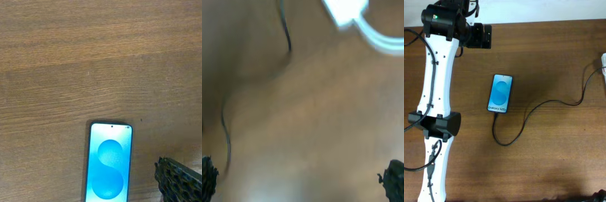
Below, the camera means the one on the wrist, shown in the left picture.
Is the phone @ (109, 167) inside 0.1 m of the manipulator's finger tips?
Options: Yes | No
No
